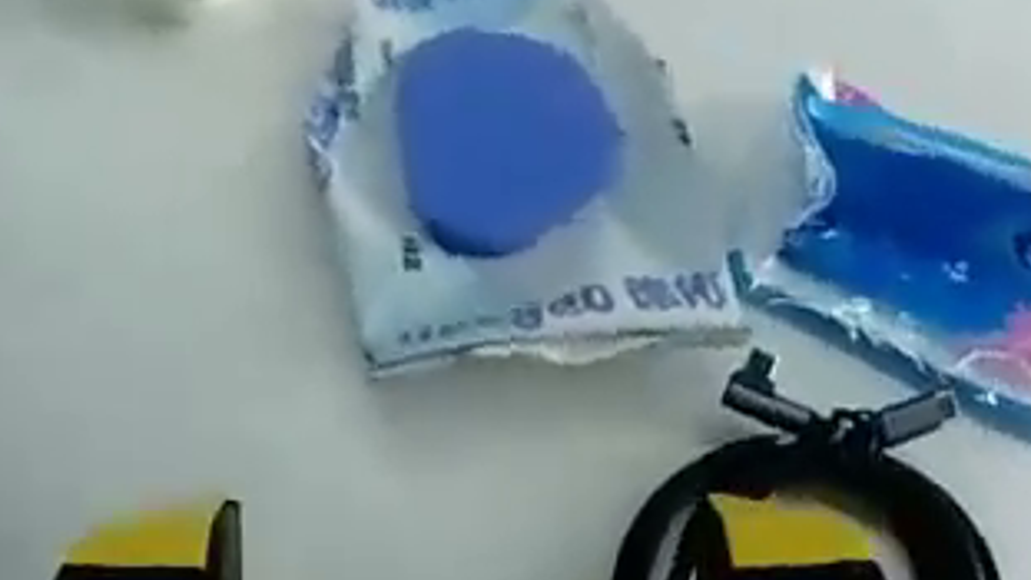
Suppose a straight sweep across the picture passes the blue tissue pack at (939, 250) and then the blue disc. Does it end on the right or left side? left
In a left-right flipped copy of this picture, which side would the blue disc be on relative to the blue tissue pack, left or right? right
